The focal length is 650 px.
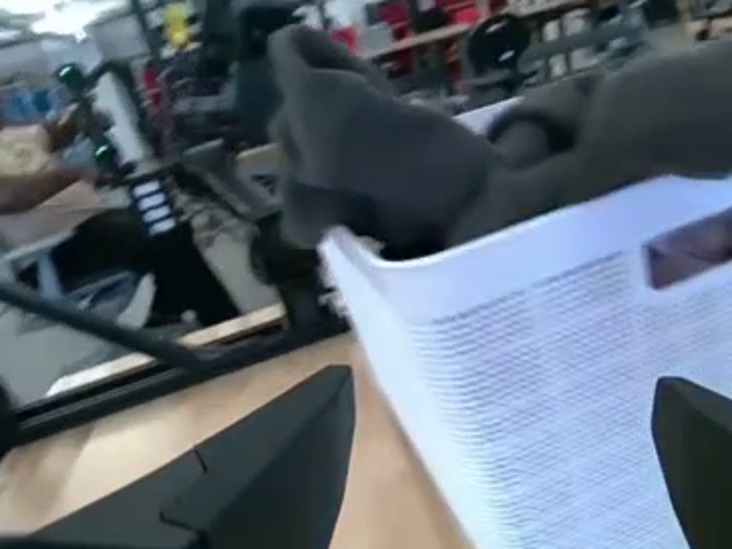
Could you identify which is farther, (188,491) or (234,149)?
(234,149)

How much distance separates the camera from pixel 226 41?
22.21 inches

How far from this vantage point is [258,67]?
55.0 cm

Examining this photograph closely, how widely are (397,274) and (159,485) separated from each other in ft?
0.577

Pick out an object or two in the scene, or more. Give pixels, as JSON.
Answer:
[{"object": "bin", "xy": [495, 529]}]

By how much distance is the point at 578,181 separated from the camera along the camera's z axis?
253mm

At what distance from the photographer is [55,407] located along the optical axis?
79.9 cm

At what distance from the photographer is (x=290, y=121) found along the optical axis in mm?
297

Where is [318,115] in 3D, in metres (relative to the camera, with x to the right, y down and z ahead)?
(-0.018, -0.065, 0.277)

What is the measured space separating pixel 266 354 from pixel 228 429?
2.286 ft

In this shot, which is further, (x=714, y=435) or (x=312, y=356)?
(x=312, y=356)

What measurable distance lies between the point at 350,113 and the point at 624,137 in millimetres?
110

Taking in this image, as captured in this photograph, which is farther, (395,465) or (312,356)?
(312,356)

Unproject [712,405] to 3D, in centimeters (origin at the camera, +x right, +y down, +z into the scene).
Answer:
(4.9, 1.8, 8.5)

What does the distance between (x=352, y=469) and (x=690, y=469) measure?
17.41 inches

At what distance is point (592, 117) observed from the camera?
0.846 feet

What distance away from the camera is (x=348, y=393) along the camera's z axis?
10.3 centimetres

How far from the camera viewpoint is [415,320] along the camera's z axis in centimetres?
24.6
